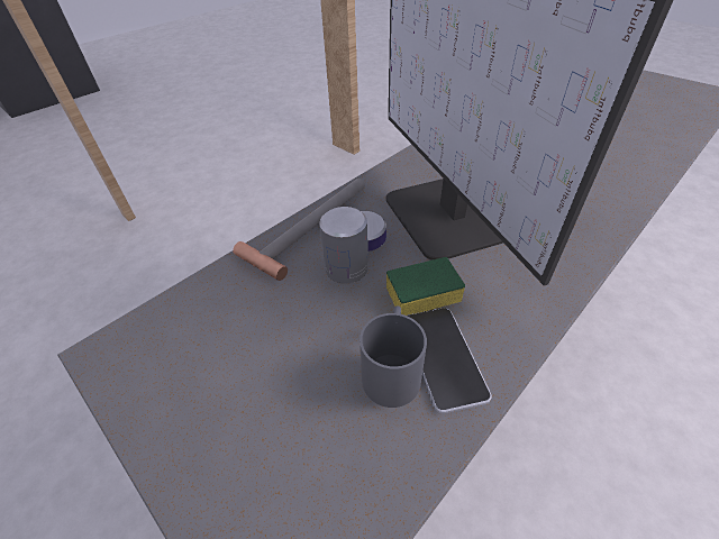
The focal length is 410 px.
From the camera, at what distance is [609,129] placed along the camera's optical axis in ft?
1.312

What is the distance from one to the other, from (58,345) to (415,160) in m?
1.340

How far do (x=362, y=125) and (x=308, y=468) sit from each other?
2272 mm

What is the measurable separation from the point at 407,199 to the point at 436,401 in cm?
43.8

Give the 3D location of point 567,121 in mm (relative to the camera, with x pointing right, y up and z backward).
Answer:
(227, 161, -445)

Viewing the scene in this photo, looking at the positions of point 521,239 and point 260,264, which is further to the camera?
point 260,264

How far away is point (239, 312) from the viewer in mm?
650

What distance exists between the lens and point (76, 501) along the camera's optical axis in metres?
1.049

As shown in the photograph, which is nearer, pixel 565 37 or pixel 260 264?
pixel 565 37

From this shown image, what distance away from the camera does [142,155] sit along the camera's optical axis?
2.291m

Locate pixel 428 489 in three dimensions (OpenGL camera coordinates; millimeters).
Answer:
(78, -248, -461)

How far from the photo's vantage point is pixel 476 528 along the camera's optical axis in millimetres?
980

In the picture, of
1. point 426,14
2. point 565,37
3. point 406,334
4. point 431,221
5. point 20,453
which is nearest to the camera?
point 565,37

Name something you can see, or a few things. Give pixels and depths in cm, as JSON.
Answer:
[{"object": "sponge", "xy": [425, 285], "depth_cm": 62.4}, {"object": "can", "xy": [345, 244], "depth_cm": 61.9}, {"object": "monitor", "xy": [510, 115], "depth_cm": 53.0}, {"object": "mug", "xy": [392, 349], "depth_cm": 57.2}]

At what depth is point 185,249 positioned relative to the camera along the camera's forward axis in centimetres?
172.0

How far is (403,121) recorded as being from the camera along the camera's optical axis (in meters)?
0.849

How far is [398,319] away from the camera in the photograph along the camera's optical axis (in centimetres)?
52.1

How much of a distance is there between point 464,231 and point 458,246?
43mm
